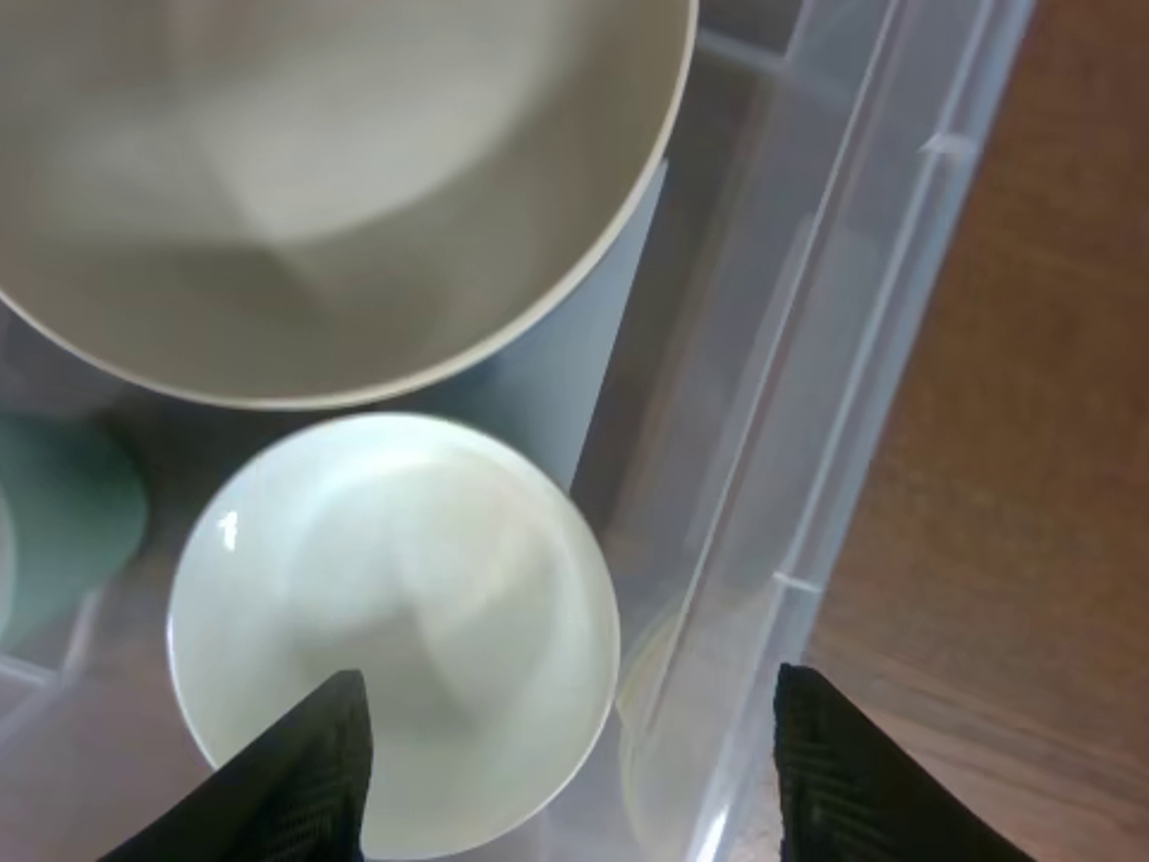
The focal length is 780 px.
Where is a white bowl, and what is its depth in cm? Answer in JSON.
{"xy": [396, 559], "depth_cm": 24.8}
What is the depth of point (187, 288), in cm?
22.2
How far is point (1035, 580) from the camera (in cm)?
27.8
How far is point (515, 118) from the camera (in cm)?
23.2
